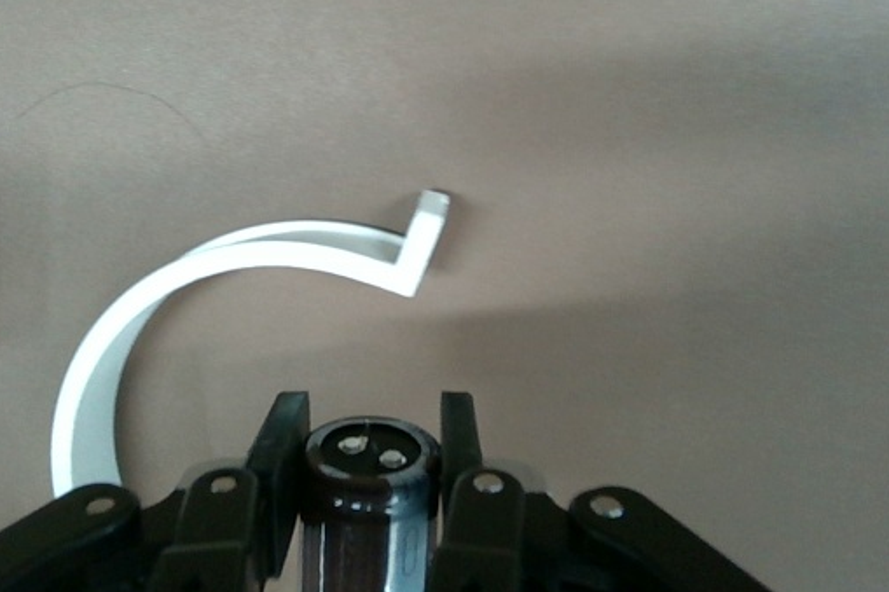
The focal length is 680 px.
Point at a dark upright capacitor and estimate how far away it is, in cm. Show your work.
Location: (367, 498)
Opposite edges: (301, 513), (433, 515)
Apparent size = sqrt((433 - 301)^2 + (515 - 513)^2) = 132 px
Real size ≈ 2.6 cm
Distance from the camera = focal length * real size / apparent size = 680 * 2.6 / 132 = 13.4 cm
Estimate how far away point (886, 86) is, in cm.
19.2
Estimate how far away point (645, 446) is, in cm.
21.7
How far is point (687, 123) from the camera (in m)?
0.199
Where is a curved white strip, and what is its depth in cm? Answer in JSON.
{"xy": [201, 269], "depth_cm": 19.5}
